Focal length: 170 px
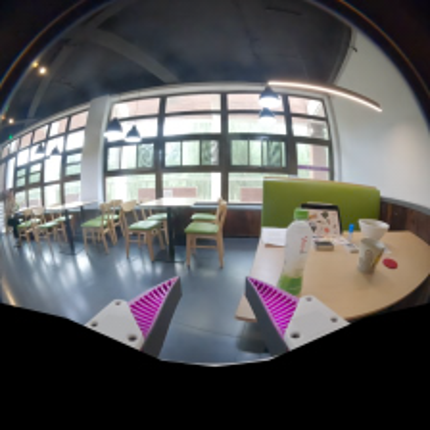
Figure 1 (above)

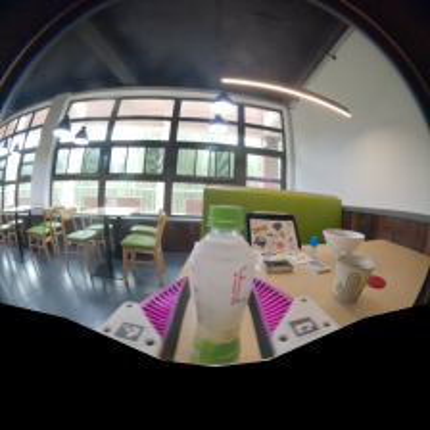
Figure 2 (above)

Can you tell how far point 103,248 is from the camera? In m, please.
2.10

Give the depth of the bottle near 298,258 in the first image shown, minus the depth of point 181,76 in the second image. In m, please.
-2.09

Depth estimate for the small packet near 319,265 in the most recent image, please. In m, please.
0.46

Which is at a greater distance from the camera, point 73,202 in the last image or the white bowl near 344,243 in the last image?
point 73,202 in the last image

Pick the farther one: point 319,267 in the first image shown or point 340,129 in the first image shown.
point 340,129 in the first image shown

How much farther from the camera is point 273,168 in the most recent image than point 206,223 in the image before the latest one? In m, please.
1.16

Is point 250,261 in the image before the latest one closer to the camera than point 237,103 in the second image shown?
Yes

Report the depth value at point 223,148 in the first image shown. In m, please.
3.27

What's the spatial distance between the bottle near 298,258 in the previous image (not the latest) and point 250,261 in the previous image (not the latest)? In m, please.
2.06

